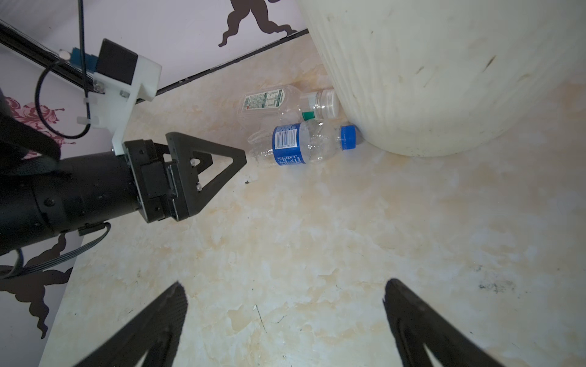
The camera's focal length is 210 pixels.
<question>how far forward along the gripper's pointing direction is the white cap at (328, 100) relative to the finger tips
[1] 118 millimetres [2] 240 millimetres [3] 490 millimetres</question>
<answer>2</answer>
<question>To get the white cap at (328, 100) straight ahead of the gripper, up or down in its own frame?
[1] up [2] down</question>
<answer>1</answer>
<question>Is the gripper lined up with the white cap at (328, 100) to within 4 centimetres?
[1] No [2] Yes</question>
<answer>1</answer>
